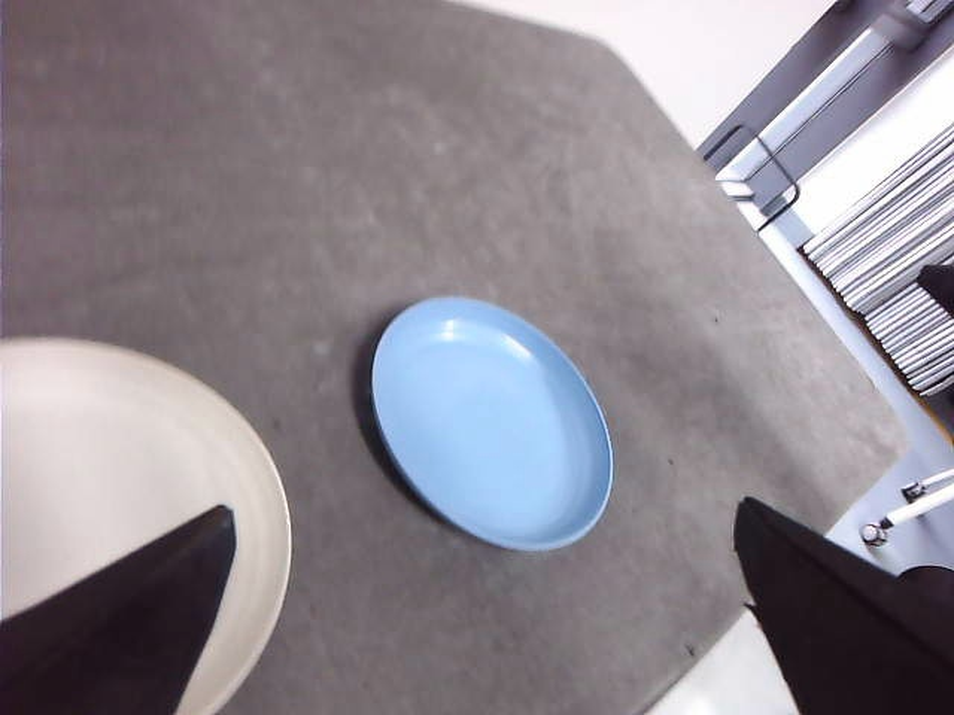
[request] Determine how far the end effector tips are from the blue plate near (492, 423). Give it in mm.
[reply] approx. 373 mm
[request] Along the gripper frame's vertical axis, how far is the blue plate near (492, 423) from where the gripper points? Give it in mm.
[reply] down: 148 mm
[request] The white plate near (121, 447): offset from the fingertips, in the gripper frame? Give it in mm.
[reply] left: 190 mm; down: 95 mm; forward: 207 mm
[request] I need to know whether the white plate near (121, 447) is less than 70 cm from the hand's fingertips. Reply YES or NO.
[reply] YES
